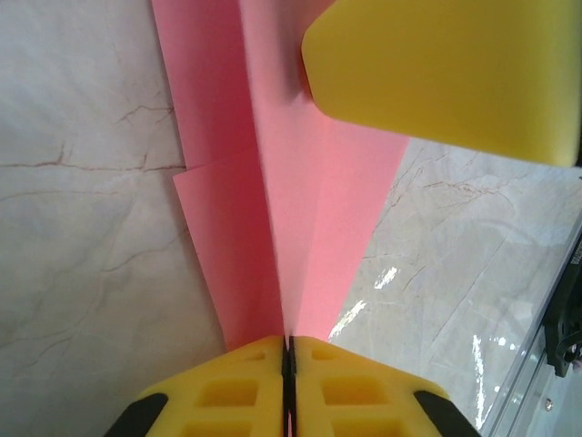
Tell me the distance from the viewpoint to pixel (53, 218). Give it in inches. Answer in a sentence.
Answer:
The estimated depth of pixel (53, 218) from the camera is 2.5 in.
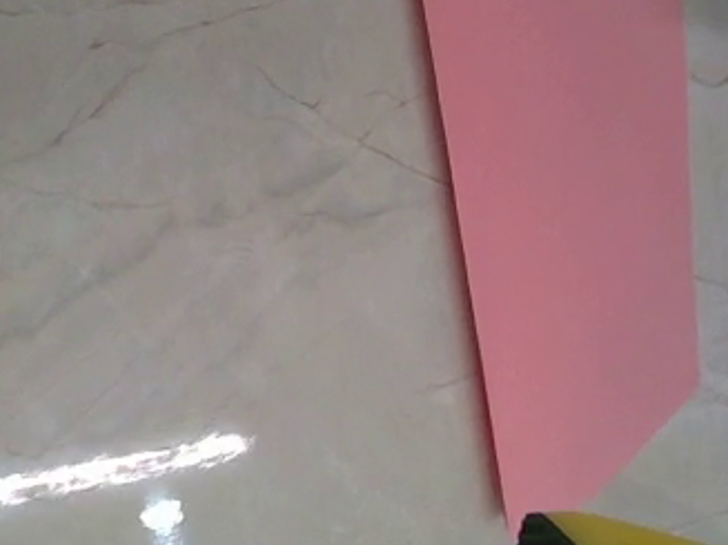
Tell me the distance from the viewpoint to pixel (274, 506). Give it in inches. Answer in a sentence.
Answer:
The estimated depth of pixel (274, 506) from the camera is 7.7 in.
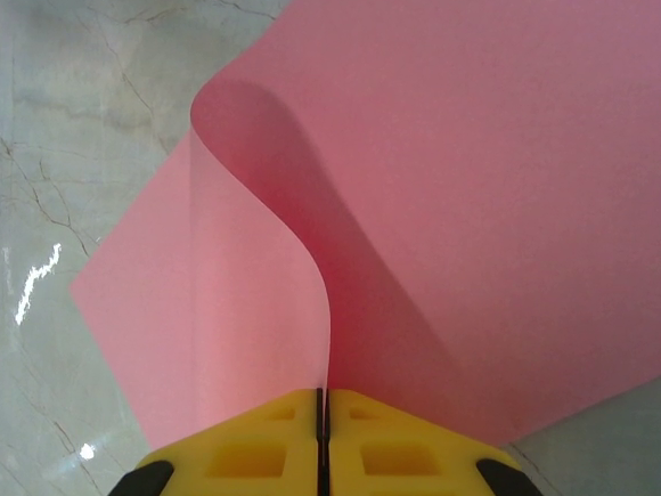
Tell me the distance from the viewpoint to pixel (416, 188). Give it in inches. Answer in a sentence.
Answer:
The estimated depth of pixel (416, 188) from the camera is 3.4 in.
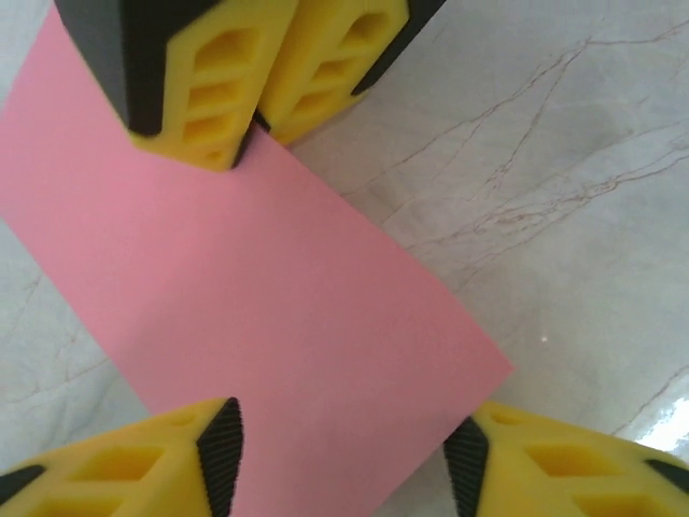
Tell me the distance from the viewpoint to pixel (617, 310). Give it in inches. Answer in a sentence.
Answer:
The estimated depth of pixel (617, 310) from the camera is 3.9 in.
